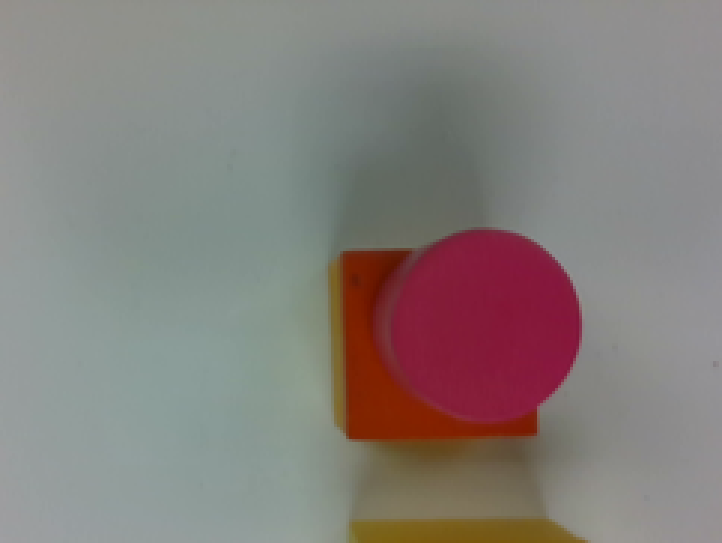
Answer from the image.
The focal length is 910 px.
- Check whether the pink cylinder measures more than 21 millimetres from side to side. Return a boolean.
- True
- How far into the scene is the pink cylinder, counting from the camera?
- Approx. 166 millimetres
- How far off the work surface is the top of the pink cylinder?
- Approx. 55 millimetres
